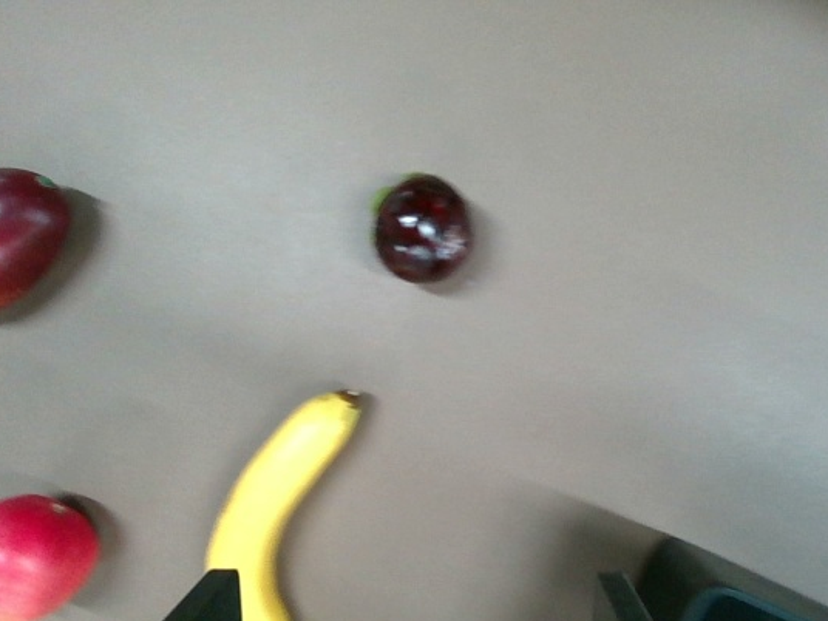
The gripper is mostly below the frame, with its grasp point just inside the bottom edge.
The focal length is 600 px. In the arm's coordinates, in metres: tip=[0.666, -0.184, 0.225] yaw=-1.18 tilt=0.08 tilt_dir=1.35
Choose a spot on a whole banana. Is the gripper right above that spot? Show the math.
Whole banana: at (272, 525)
Spot straight below the gripper: (463, 459)
Gap right in the image ≈ -0.118 m
Gap up in the image ≈ -0.036 m
Image right, in the arm's axes = (cos(yaw), sin(yaw)) = (cos(-1.18), sin(-1.18)) = (0.381, -0.925)
Image up, in the arm's axes = (-sin(yaw), cos(yaw)) = (0.925, 0.381)
Move = gap right · image right + gap up · image up = -0.118 · (0.381, -0.925) + (-0.036) · (0.925, 0.381) = (-0.078, 0.095) m
Goal = tip + move = (0.666, -0.184) + (-0.078, 0.095) = (0.588, -0.089) m
Distance to move = √((-0.078)² + 0.095²) = 0.123 m
Lined up (within 0.02 m)? 0.123 ≥ 0.02, so no
